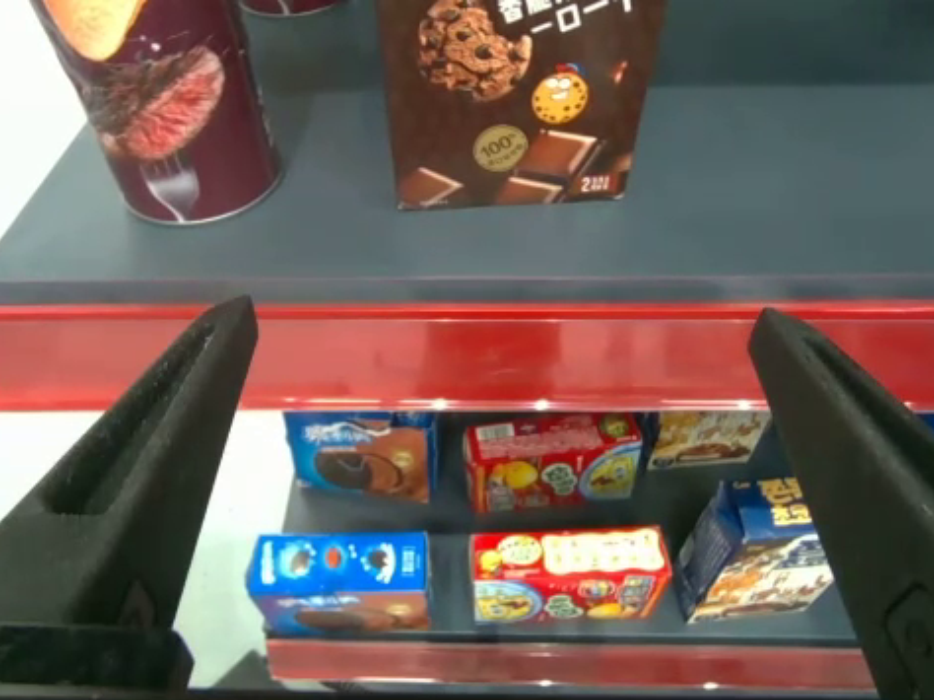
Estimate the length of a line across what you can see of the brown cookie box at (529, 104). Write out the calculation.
Actual size ≈ 8.4 cm
Opposite edges: (389, 104), (643, 104)
Size in the image = 643 - 389 = 254 px
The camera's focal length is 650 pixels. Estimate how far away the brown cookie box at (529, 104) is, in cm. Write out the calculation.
Depth = focal length * actual size / size in the image = 650 * 8.4 / 254 = 21.5 cm
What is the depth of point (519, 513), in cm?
55.8
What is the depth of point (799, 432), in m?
0.109
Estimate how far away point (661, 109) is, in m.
0.279
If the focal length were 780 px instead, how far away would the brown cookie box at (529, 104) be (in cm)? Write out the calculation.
Depth = focal length * actual size / size in the image = 780 * 8.4 / 254 = 25.8 cm
